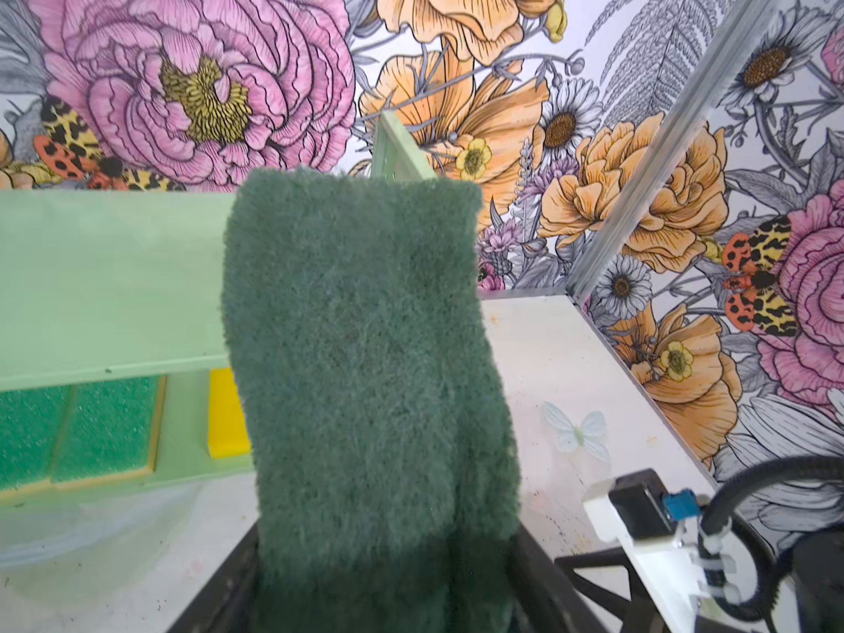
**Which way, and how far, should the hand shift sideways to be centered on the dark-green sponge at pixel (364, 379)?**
Left 0.5 cm.

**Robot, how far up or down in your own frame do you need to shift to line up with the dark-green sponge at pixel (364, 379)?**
Up 3.8 cm.

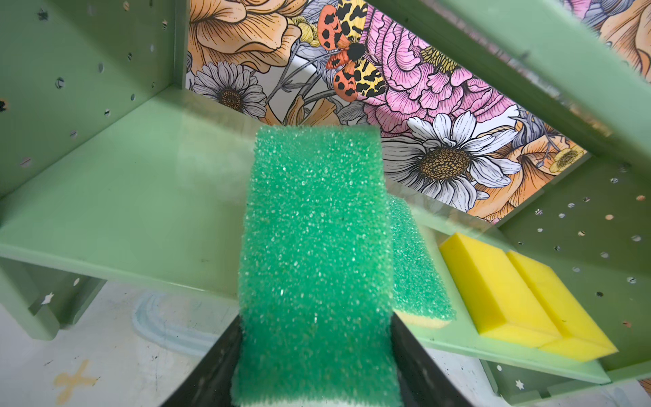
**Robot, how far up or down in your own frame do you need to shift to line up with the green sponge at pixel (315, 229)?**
Up 3.7 cm.

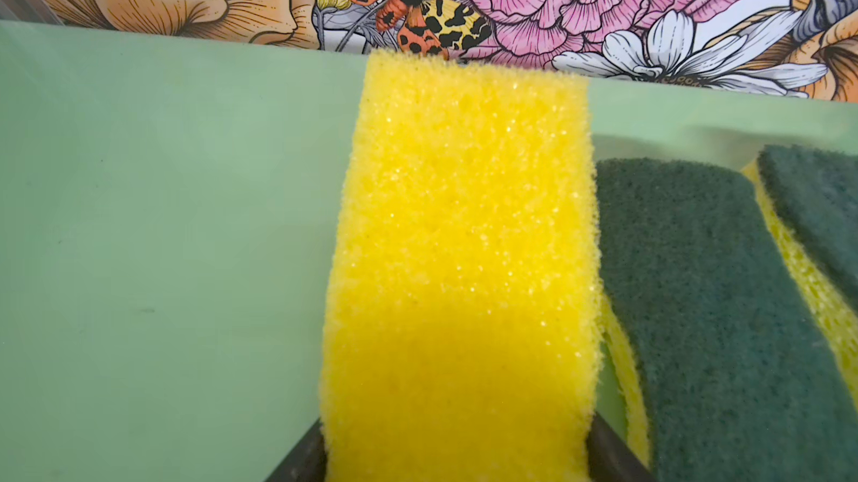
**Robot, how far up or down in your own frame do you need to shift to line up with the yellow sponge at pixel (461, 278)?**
Up 3.7 cm.

